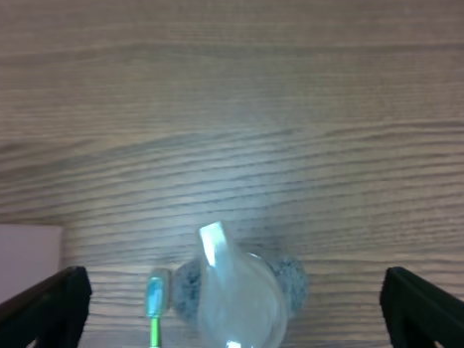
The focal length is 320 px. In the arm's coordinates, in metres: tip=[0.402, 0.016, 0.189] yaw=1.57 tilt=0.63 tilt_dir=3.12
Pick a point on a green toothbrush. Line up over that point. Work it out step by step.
Green toothbrush: pixel (157, 289)
Where the gripper would land: (229, 269)
Error right in the picture: about -0.057 m
Error up in the picture: about -0.031 m
Picture right, in the arm's axes = (cos(yaw), sin(yaw)) = (cos(1.57), sin(1.57)) = (0.001, 1.000)
Picture up, in the arm's axes = (-sin(yaw), cos(yaw)) = (-1.000, 0.001)
Move = error right * picture right + error up * picture up = -0.057 * (0.001, 1.000) + (-0.031) * (-1.000, 0.001) = (0.031, -0.057) m
Target = tip + move = (0.402, 0.016) + (0.031, -0.057) = (0.433, -0.041) m
Length of the move = sqrt(0.031^2 + (-0.057)^2) = 0.065 m
Lined up before moving (within 0.02 m)? 0.065 >= 0.02, so no
